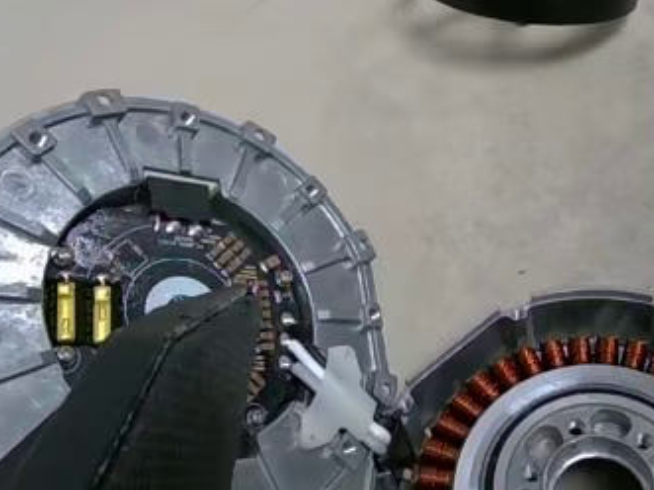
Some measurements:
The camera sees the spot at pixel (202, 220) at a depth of 14.6 cm.
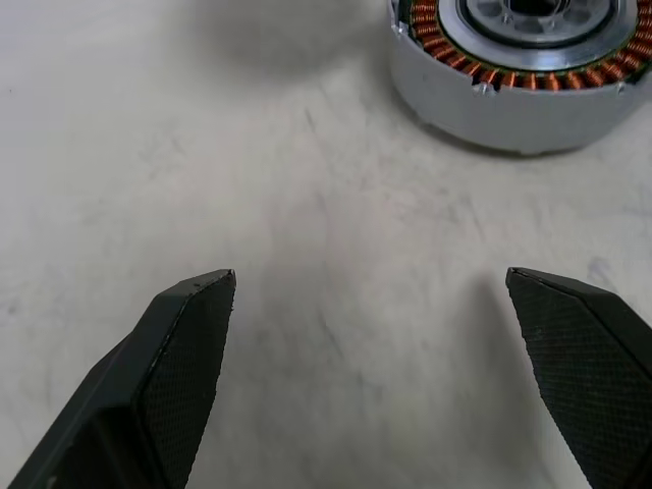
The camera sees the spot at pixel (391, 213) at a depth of 10.7 cm.
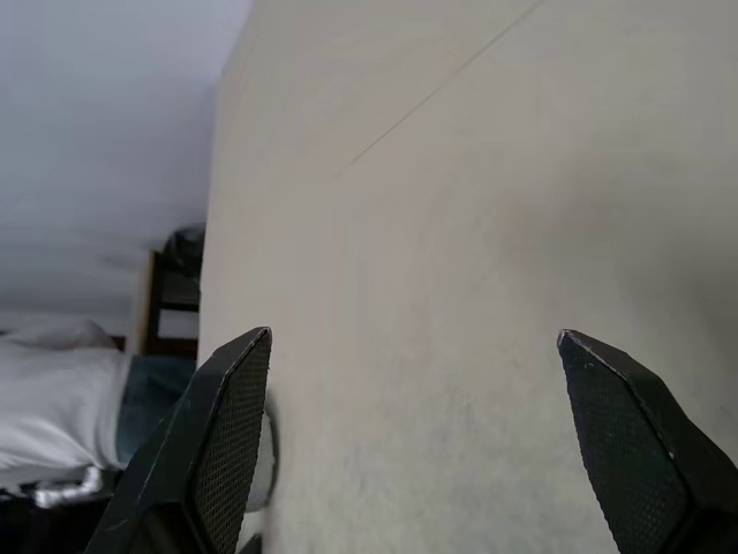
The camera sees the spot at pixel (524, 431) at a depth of 15.8 cm.
